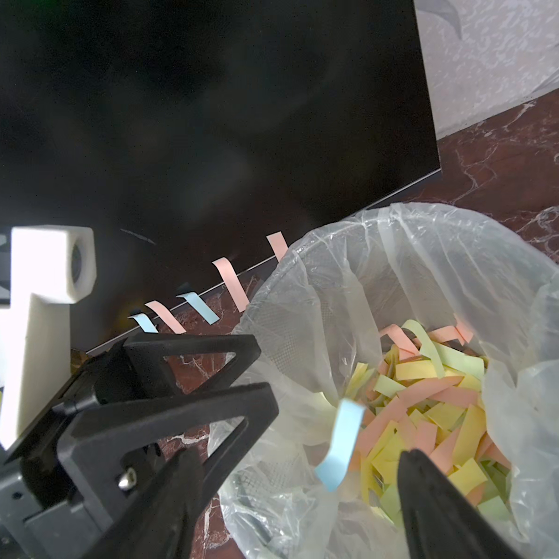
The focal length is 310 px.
Q: lateral delta fingertips to the pink note at pixel 234,286
I need it in cm. Roughly is fine.
A: left 9 centimetres
